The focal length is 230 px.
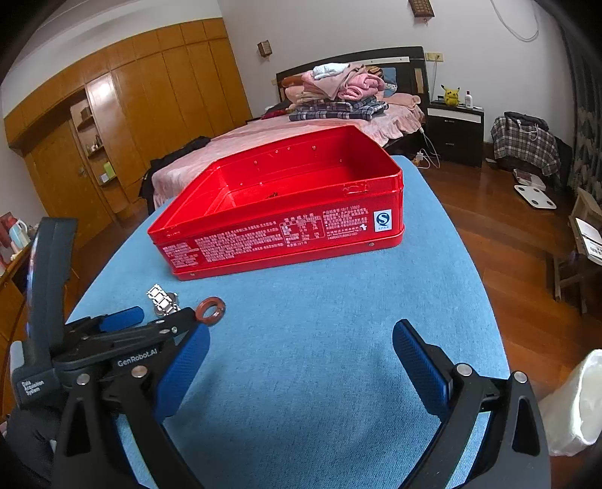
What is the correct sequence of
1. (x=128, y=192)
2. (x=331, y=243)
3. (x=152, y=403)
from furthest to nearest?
(x=128, y=192) → (x=331, y=243) → (x=152, y=403)

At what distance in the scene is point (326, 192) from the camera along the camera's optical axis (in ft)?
0.54

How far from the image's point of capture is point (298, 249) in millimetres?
199

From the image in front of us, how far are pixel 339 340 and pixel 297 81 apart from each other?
198.6 cm

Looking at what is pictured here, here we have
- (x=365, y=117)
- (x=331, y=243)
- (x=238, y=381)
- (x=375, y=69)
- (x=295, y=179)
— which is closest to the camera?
(x=238, y=381)

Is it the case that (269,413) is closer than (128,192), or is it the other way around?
(269,413)

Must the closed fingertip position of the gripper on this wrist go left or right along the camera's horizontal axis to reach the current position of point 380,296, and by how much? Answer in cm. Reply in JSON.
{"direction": "right", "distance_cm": 5.7}

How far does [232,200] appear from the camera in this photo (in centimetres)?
37.2

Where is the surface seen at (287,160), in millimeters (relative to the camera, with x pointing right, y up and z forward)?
(-22, 160, 361)

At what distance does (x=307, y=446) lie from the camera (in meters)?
0.09

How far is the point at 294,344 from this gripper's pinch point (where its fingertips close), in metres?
0.03

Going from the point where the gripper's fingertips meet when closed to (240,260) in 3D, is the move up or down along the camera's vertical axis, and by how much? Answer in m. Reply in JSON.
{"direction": "up", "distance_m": 0.033}

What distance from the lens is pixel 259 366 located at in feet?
0.46

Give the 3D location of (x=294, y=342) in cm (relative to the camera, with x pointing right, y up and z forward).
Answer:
(-0.5, -5.9, 15.0)

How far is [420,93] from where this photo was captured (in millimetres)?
1496

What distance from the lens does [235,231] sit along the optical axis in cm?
18.7

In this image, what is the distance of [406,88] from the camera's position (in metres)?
1.54

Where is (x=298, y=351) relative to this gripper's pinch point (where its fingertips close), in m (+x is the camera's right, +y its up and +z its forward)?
(-0.003, -0.026, 0.015)

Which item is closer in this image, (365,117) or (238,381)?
(238,381)

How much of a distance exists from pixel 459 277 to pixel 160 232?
10.39 inches

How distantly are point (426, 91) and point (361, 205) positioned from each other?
7.267ft

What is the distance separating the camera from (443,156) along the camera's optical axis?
4.905 feet

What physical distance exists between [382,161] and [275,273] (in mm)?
150

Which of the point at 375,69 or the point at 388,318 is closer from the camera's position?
the point at 388,318

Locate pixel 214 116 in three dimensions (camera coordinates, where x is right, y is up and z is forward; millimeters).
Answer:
(-1301, 2095, 2832)

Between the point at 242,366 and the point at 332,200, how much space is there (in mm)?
136

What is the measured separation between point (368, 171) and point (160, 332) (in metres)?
0.28
